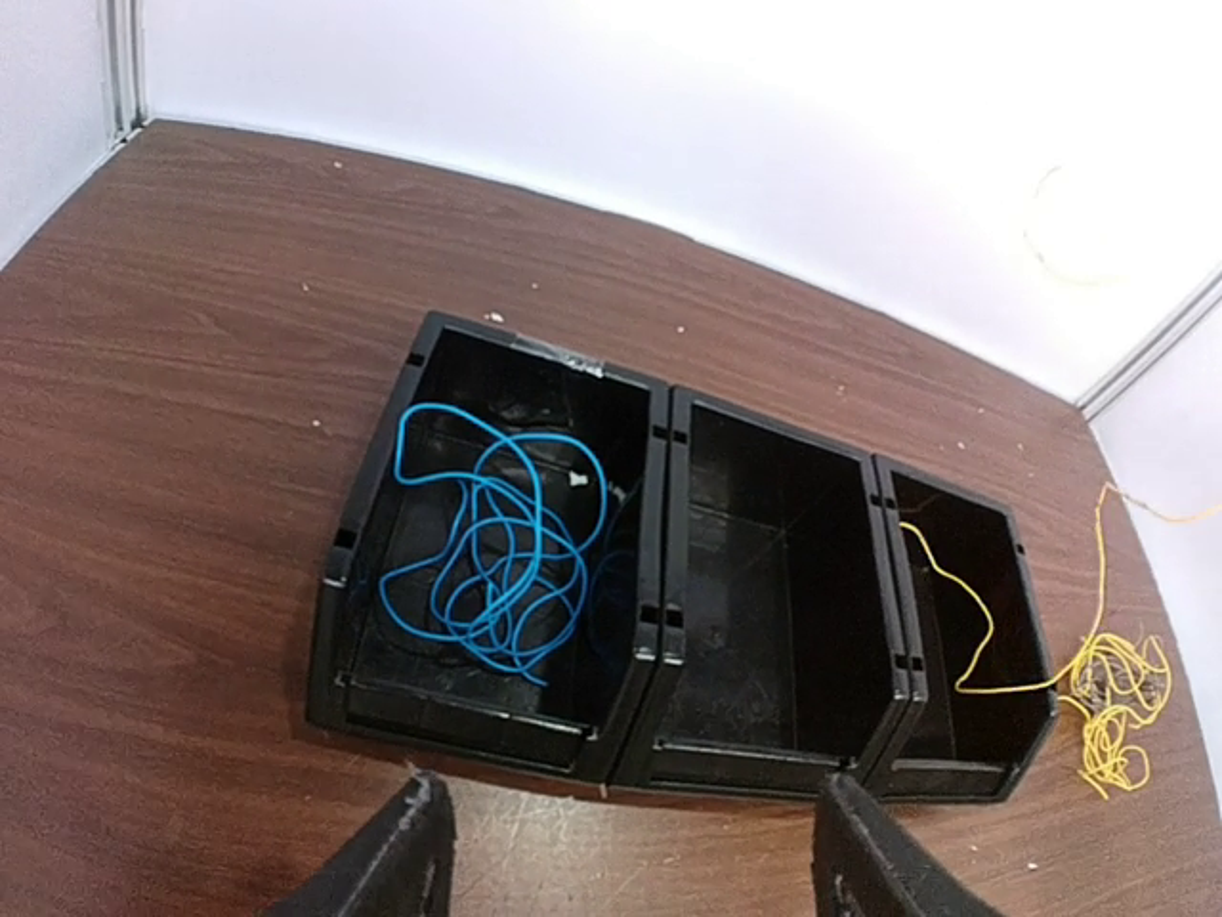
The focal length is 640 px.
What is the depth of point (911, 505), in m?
0.36
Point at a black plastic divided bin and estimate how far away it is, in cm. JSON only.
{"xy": [516, 390], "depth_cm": 30.2}
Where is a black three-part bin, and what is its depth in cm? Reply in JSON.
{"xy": [774, 644], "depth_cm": 33.9}
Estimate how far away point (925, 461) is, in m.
0.49
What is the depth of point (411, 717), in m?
0.22
